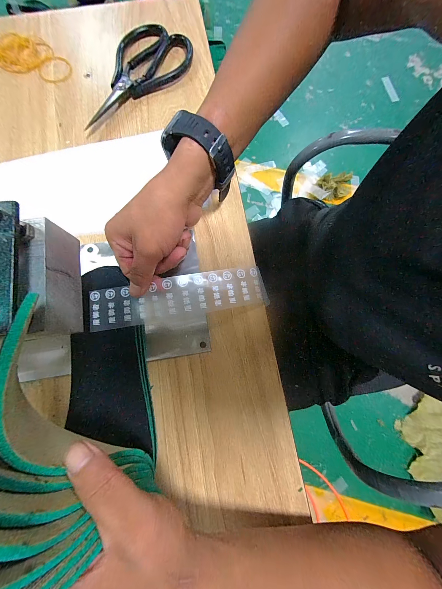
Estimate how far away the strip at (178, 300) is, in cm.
23.2
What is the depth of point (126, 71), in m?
0.288
